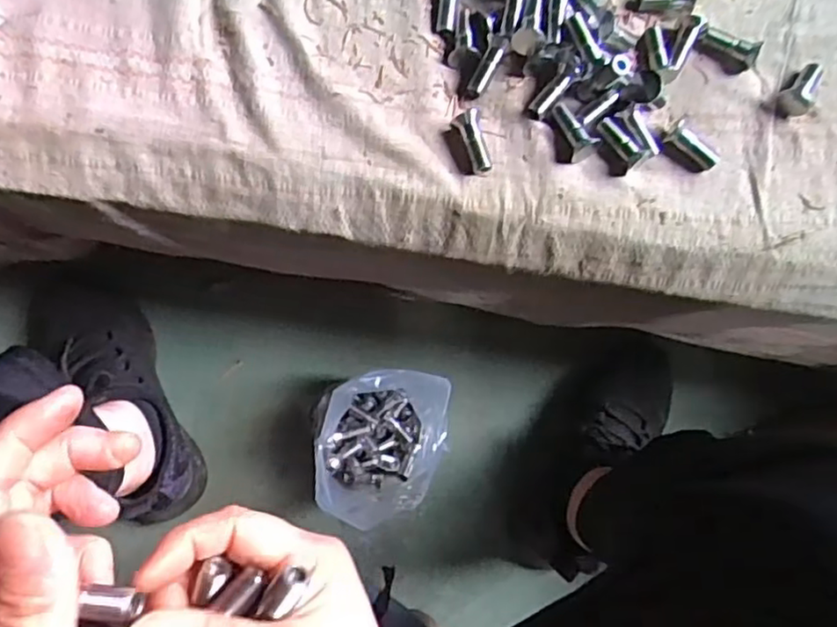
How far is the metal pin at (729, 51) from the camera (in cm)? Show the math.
Edge pixels: (696, 43), (756, 61)
Real size ≈ 4.0 cm
Size in the image = √((756 - 696)² + (61 - 43)²) = 63 px
Focal length ≈ 650 px
Depth = focal length × real size / size in the image = 650 × 4.0 / 63 = 41.3 cm
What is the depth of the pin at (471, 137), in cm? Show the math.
Edge pixels: (463, 111), (480, 175)
Real size ≈ 3.9 cm
Size in the image = √((480 - 463)² + (175 - 111)²) = 66 px
Depth = focal length × real size / size in the image = 650 × 3.9 / 66 = 38.4 cm
